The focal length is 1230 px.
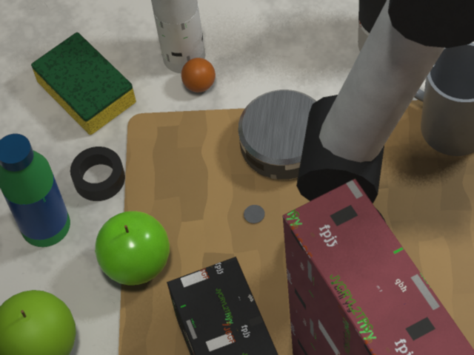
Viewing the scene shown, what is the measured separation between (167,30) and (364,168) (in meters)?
0.321

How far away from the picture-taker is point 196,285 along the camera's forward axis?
1022 mm

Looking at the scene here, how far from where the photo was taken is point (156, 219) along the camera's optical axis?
1147 mm

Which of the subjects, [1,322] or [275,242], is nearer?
[1,322]

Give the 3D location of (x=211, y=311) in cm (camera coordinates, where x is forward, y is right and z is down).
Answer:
(100.8, -2.1, 11.0)

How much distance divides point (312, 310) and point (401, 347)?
11.7cm

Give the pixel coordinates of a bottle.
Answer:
(32,192)

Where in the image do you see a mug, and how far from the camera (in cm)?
[446,112], 110.3 cm

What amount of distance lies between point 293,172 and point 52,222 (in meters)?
0.227

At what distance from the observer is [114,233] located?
3.524 ft

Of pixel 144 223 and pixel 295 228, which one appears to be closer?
pixel 295 228

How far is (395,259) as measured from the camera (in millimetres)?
788

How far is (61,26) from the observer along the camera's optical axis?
4.178ft

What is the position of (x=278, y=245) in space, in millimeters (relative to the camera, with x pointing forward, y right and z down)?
(1125, 38, 62)

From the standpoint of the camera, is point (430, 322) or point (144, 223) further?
point (144, 223)

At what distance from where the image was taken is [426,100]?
1.125 meters

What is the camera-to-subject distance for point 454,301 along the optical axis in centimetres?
108.5

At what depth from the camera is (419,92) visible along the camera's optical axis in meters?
1.169

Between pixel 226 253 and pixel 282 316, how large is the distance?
82mm
